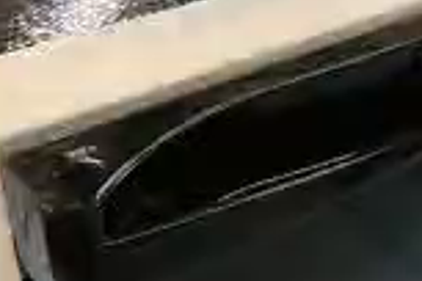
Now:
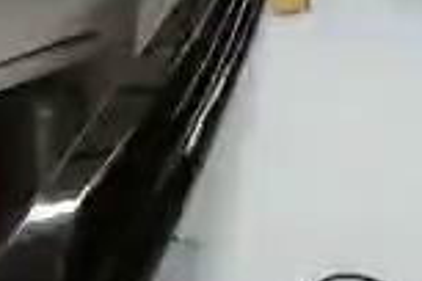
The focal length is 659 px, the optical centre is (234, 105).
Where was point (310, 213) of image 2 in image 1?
out of view
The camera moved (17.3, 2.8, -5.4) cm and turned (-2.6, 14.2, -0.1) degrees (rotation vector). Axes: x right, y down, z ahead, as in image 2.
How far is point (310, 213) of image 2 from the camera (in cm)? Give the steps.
Match in image 1: out of view, so can't triangulate
Depth by eye ≈ 145.4 cm
